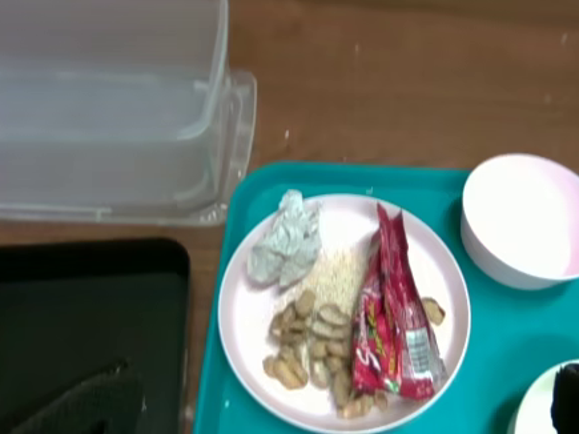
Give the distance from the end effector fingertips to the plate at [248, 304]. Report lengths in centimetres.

24

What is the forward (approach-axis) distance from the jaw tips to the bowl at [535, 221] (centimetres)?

28

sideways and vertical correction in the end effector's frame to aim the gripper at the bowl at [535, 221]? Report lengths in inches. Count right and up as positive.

7, -4

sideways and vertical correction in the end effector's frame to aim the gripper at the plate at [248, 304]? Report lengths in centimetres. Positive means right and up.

-8, -12

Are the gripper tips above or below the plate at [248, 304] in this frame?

below

